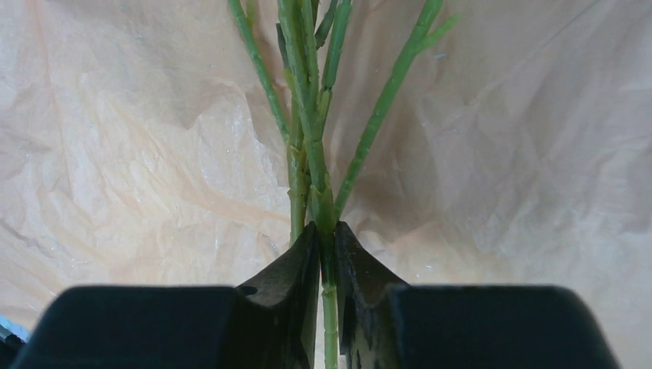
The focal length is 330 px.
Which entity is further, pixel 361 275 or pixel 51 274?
pixel 51 274

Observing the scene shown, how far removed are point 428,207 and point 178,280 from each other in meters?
0.17

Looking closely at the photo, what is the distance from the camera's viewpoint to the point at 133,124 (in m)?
0.18

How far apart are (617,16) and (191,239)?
219 mm

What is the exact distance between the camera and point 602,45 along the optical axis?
0.349 ft

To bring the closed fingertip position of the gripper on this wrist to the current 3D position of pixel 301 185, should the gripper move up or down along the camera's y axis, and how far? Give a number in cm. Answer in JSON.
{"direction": "up", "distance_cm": 1.9}

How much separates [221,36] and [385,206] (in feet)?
0.35

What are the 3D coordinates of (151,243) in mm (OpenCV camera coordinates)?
(-117, 36, 217)

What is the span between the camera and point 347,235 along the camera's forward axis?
0.12 metres

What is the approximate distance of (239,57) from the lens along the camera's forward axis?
153mm

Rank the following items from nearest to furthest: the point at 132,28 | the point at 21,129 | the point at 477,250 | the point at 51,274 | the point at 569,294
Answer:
1. the point at 569,294
2. the point at 477,250
3. the point at 132,28
4. the point at 21,129
5. the point at 51,274

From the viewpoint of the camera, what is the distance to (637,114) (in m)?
0.10

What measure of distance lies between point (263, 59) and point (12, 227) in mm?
246

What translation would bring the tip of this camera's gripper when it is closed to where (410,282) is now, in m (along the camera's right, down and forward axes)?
(0.039, 0.026, 0.008)

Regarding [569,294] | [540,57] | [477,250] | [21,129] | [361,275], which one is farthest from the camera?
[21,129]

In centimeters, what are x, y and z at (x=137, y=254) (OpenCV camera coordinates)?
(-13.1, 4.6, 22.6)

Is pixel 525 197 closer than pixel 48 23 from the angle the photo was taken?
Yes

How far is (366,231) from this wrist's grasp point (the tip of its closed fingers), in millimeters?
20

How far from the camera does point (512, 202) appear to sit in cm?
12.6

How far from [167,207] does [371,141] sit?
133mm

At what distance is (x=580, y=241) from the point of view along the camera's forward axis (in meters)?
0.12

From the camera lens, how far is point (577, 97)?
0.11 meters

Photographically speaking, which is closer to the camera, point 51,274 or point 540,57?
point 540,57

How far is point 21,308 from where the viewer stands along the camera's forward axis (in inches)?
10.80

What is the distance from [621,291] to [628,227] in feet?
0.09

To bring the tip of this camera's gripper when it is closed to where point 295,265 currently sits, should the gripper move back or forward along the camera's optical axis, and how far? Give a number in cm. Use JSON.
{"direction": "back", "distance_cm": 5.7}

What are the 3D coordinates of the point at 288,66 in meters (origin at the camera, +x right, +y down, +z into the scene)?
(-0.017, -0.051, 0.140)
